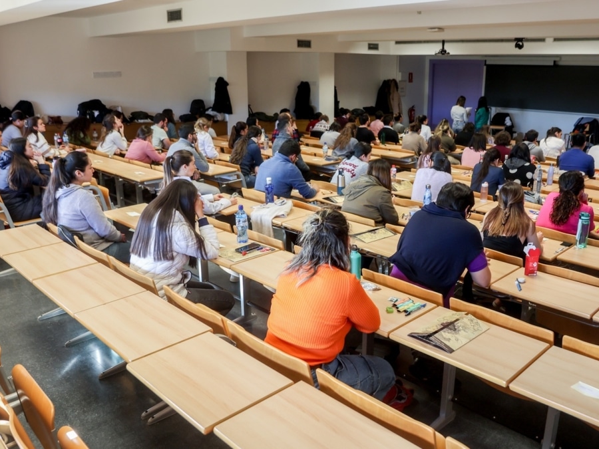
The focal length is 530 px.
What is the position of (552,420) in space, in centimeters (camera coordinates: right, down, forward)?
(126, 98, 261)

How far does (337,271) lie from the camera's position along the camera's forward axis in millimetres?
2701

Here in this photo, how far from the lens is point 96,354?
4137 mm

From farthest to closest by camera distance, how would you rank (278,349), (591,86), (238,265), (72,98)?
(591,86) → (72,98) → (238,265) → (278,349)

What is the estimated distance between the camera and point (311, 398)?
7.73 ft

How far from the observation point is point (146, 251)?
382cm

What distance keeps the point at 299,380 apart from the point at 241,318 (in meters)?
1.86

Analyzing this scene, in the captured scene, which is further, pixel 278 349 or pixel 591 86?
pixel 591 86

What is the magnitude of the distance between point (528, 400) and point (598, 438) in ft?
1.50

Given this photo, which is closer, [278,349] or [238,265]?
[278,349]

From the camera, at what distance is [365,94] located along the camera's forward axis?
1757cm

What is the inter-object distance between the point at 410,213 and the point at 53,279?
3.19 meters

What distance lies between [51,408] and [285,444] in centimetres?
97

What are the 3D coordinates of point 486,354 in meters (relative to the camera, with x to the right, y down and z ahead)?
(0.94, 0.66, 2.65)

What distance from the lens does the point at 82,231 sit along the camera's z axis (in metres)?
4.76

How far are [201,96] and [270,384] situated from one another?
12451 mm

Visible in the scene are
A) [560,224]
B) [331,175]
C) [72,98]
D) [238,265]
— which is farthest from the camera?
[72,98]

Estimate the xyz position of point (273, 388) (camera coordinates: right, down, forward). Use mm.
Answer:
(-115, 745, 2436)

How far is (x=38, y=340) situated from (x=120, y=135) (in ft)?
18.2

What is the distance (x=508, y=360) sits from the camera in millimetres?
2589

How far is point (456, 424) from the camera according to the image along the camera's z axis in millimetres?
3233

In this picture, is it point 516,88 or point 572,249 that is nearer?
point 572,249

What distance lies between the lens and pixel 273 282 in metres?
3.60
